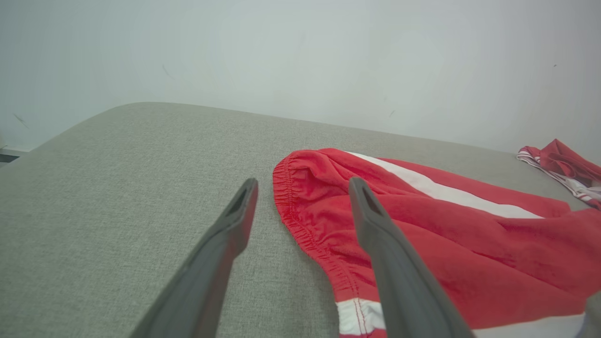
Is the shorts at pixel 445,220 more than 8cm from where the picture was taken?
yes

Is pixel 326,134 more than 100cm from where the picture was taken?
no

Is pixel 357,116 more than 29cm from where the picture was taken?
yes

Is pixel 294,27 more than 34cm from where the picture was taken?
yes

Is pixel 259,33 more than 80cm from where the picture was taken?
no

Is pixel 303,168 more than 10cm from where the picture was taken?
yes

